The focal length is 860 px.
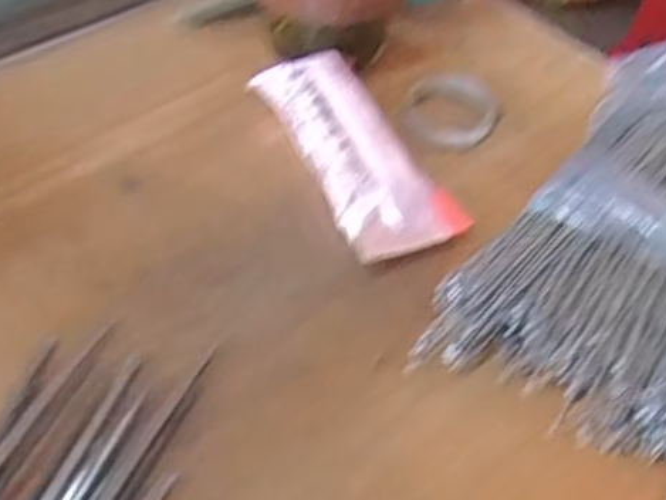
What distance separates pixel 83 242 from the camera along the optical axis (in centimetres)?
37.0

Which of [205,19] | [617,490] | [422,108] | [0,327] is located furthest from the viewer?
[205,19]

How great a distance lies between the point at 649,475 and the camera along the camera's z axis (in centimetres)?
30.7

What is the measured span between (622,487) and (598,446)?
1.8cm

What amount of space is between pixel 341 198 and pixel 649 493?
173mm

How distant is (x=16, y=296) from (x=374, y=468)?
6.28 inches

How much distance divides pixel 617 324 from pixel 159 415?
0.588 feet

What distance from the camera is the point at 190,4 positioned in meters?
0.492

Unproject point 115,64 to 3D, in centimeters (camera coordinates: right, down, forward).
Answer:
(-11.6, -9.9, 46.4)

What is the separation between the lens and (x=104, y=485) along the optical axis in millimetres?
296

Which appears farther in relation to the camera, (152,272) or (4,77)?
(4,77)

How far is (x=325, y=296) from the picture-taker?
0.356m

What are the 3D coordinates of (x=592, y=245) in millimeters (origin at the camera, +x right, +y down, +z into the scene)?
(108, -2, 351)

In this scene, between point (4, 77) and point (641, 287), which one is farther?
point (4, 77)

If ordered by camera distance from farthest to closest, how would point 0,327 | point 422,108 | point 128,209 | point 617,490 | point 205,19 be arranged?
1. point 205,19
2. point 422,108
3. point 128,209
4. point 0,327
5. point 617,490

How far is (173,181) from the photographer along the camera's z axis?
404 mm

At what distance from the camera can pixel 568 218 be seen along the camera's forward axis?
1.178 feet

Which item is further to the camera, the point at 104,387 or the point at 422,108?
the point at 422,108

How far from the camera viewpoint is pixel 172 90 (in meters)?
0.449

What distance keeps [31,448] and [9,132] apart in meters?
0.178

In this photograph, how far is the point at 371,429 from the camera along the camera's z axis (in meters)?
0.312

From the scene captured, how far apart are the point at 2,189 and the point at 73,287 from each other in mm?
70

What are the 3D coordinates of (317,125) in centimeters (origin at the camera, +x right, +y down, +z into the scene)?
(-0.7, -5.8, 39.8)
